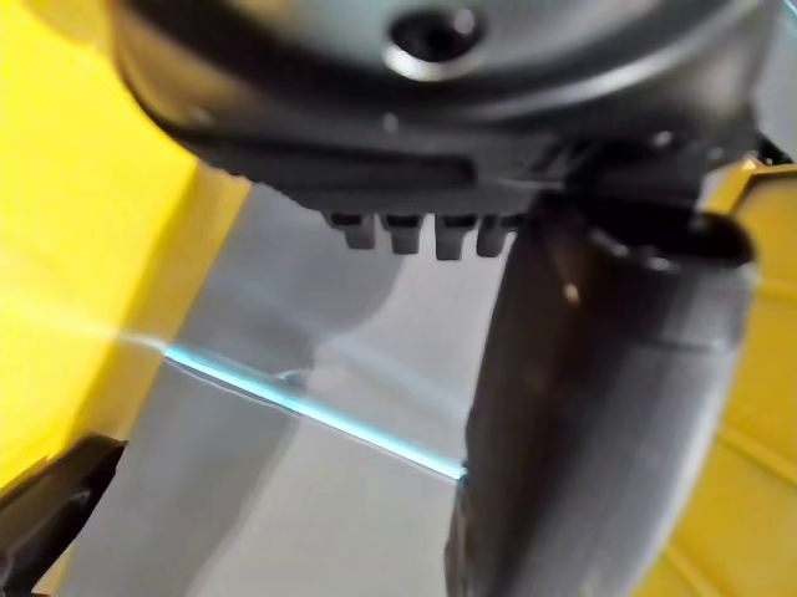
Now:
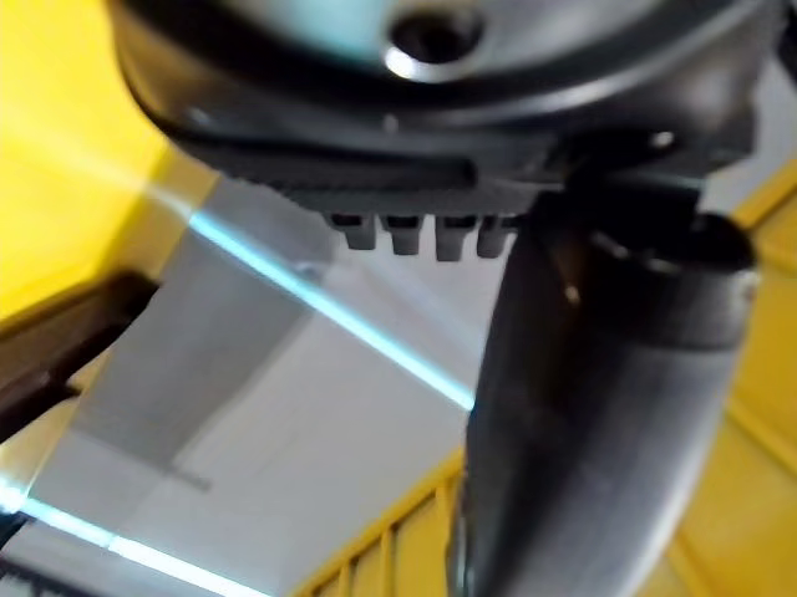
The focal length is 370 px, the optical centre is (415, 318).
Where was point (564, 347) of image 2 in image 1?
on the gripper
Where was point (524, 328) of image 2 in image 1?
on the gripper
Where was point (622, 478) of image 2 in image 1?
on the gripper
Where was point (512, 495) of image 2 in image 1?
on the gripper
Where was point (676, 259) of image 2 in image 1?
on the gripper
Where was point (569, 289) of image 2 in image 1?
on the gripper
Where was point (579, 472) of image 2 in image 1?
on the gripper
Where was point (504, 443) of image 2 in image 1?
on the gripper
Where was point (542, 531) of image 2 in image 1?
on the gripper
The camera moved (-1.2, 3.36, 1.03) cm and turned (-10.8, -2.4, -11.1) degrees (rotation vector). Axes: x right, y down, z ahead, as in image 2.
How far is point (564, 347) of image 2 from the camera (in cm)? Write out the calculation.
Same point in image 1: it moves with the camera, so can't triangulate
Estimated depth ≈ 4.8 cm
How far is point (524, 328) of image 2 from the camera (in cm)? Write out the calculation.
Same point in image 1: it moves with the camera, so can't triangulate
Estimated depth ≈ 5.3 cm
